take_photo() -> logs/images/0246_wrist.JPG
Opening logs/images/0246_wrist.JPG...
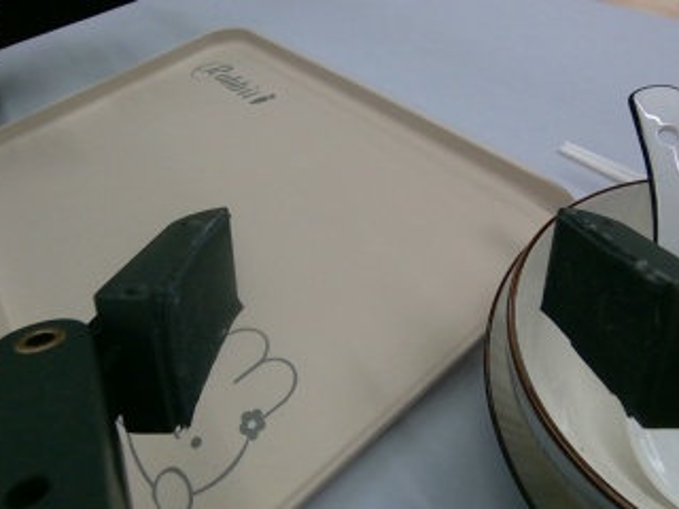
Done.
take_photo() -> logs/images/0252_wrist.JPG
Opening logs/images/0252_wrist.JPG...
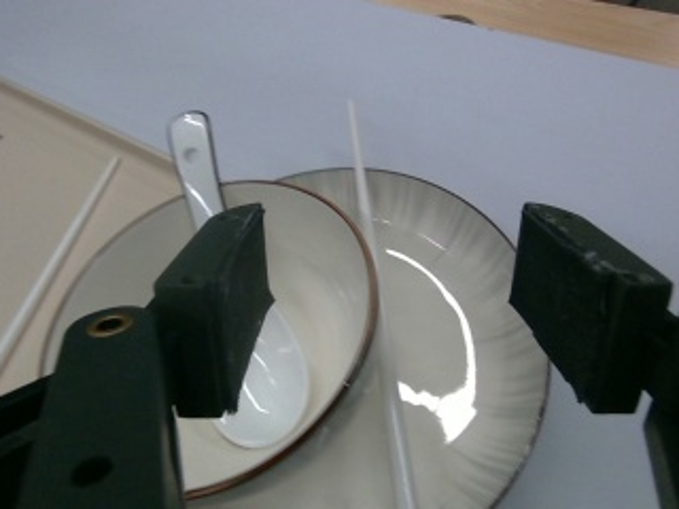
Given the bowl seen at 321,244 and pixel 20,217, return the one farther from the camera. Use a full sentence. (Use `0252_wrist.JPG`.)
Of the bowl seen at 321,244 and pixel 20,217, the more distant from the viewpoint is pixel 20,217.
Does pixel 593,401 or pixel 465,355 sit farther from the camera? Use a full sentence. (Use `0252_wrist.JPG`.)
Measured from the camera, the farther of pixel 593,401 and pixel 465,355 is pixel 465,355.
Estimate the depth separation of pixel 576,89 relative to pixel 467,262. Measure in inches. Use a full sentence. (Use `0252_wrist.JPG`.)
The camera's distance to pixel 576,89 is greater than its distance to pixel 467,262 by 2.9 in.
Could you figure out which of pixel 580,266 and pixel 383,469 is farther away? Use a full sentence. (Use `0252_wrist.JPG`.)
Measured from the camera, the farther of pixel 580,266 and pixel 383,469 is pixel 383,469.
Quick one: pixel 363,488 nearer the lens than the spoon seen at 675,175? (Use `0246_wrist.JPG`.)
nope
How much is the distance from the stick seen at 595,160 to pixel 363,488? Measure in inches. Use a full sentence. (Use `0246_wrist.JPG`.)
Taking depth into account, the stick seen at 595,160 and pixel 363,488 are 8.4 in apart.
